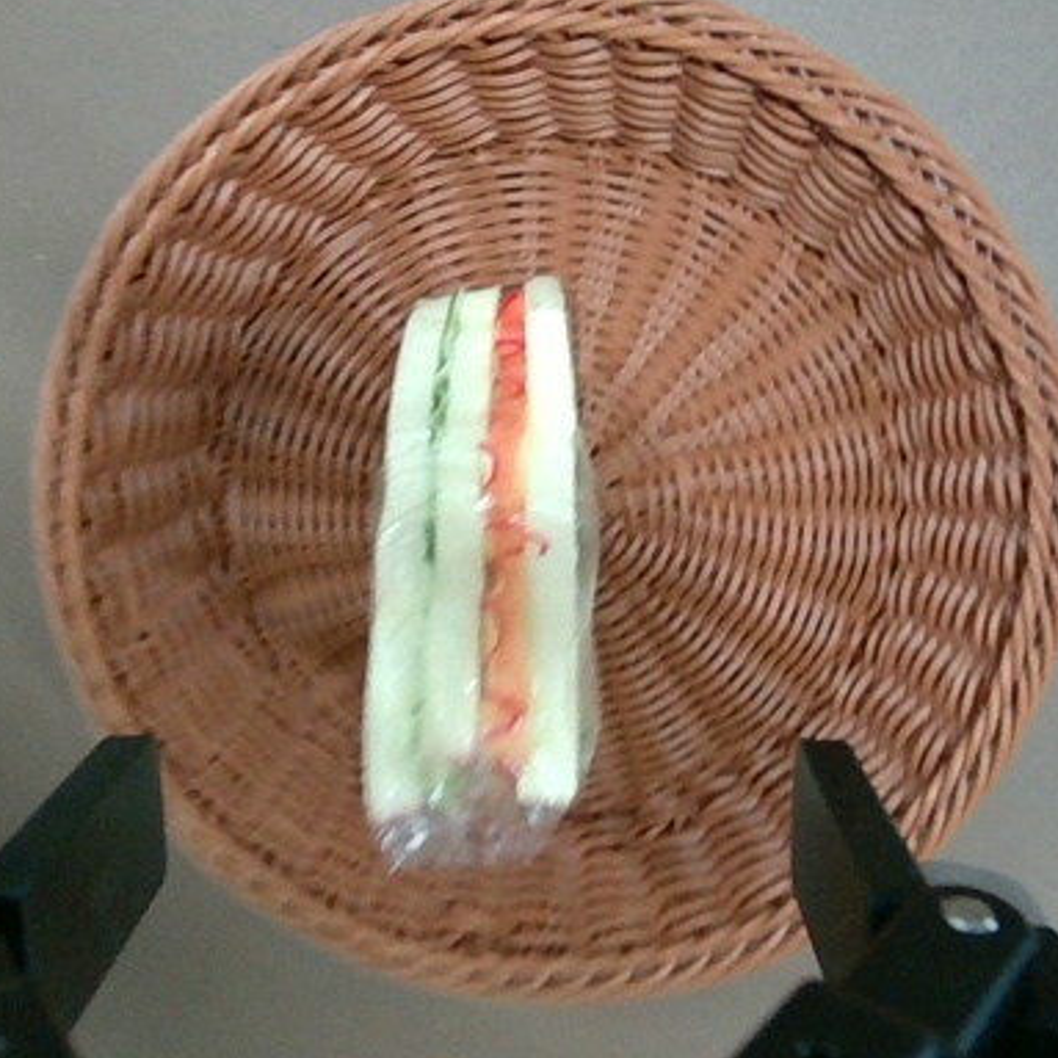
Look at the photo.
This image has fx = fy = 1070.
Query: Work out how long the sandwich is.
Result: around 15.0 centimetres
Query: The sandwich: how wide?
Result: around 5.3 centimetres
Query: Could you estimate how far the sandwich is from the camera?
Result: around 25.4 centimetres
